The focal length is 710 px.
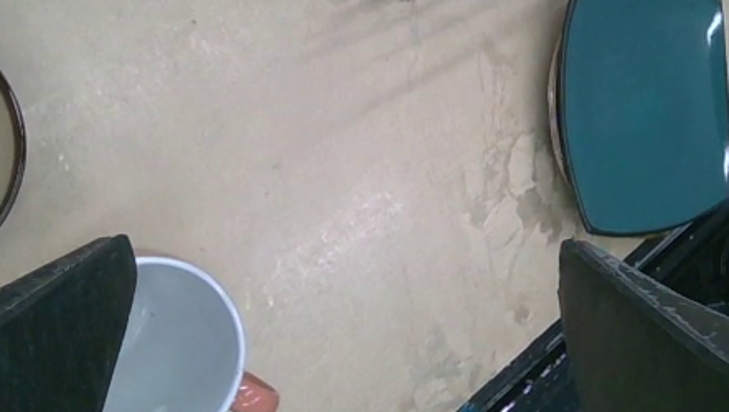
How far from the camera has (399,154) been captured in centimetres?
44.7

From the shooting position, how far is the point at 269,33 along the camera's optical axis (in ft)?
1.304

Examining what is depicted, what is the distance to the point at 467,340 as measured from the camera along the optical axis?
48.4cm

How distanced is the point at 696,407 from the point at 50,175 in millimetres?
327

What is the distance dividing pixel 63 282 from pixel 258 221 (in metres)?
0.286

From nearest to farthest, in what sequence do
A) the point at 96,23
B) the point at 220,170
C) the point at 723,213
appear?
the point at 96,23 < the point at 220,170 < the point at 723,213

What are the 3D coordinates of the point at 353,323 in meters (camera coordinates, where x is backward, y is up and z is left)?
(-0.440, -0.070, 0.006)

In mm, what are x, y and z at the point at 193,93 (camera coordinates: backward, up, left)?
(-379, 61, 91)

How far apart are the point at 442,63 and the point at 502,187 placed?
96 mm

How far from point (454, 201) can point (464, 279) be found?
0.052 metres

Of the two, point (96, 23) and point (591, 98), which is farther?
point (591, 98)

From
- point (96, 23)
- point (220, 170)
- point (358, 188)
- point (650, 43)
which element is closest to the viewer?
point (96, 23)

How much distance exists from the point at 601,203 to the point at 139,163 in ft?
1.008

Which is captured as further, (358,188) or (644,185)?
(644,185)

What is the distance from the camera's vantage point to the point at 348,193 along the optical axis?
1.414 ft

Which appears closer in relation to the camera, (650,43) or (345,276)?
(345,276)

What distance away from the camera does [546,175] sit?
509mm

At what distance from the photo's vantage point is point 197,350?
0.994ft

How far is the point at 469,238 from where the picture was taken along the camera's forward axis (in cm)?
47.9

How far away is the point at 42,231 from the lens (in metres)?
0.349

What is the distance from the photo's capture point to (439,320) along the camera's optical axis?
471 millimetres

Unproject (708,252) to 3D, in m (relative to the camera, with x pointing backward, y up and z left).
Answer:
(-0.590, -0.038, -0.286)

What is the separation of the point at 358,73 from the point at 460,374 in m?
0.211
